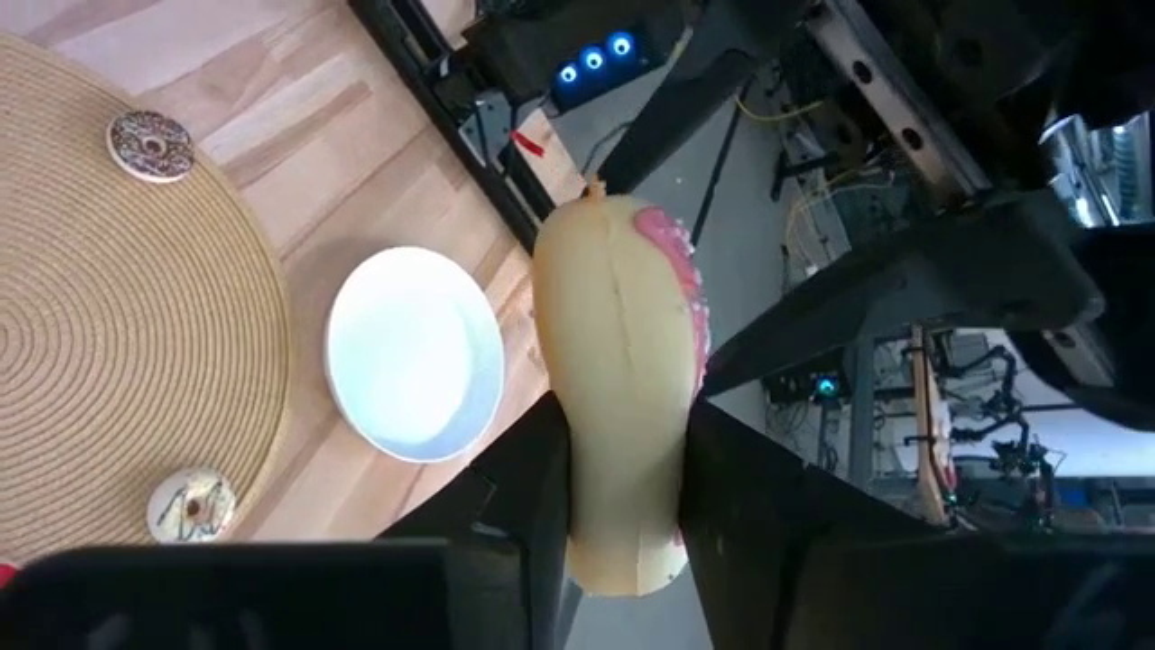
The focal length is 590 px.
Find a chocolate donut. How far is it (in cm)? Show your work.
Pixel: (150, 141)
Endpoints: (150, 112), (150, 181)
Size in pixels = 181 − 112 = 69 px
Real size ≈ 4.8 cm
Depth = focal length × real size / size in pixels = 590 × 4.8 / 69 = 41.0 cm
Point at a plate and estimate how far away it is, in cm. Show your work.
Pixel: (415, 351)
Endpoints: (415, 248), (415, 461)
Size in pixels = 461 − 248 = 213 px
Real size ≈ 19.3 cm
Depth = focal length × real size / size in pixels = 590 × 19.3 / 213 = 53.5 cm
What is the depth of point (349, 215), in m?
0.520
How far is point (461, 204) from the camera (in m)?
0.632
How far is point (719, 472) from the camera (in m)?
0.079
